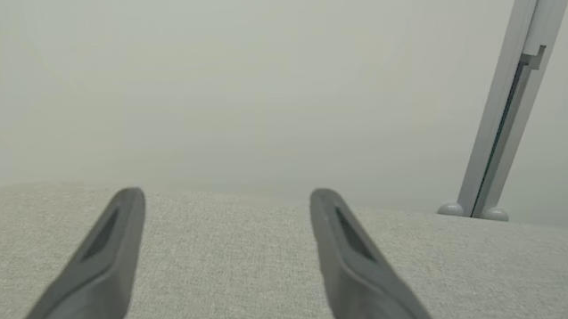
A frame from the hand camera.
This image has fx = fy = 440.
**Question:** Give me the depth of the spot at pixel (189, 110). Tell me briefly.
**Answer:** The depth is 725 millimeters.

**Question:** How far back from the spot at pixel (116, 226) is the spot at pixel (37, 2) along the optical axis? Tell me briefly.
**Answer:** Around 583 millimeters, I think.

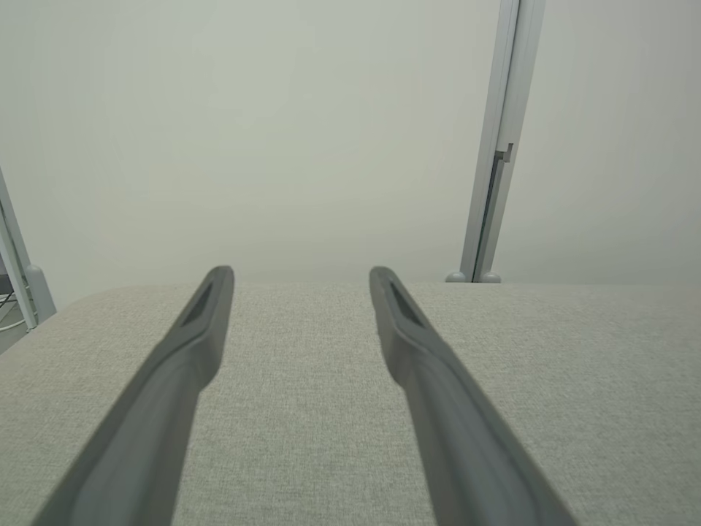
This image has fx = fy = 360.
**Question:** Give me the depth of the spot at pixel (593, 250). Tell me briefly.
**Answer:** The depth is 776 millimeters.

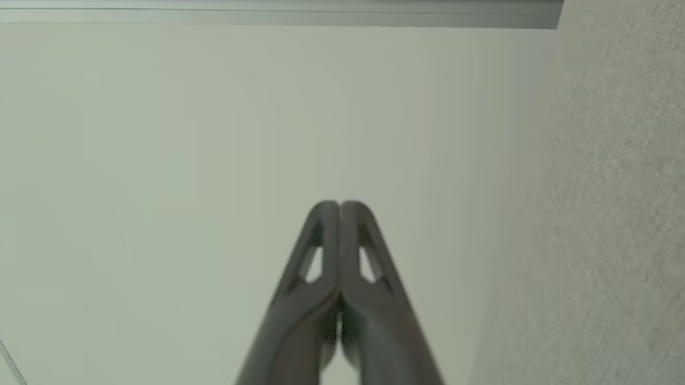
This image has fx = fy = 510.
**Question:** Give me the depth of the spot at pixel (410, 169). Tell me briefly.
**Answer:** The depth is 787 millimeters.

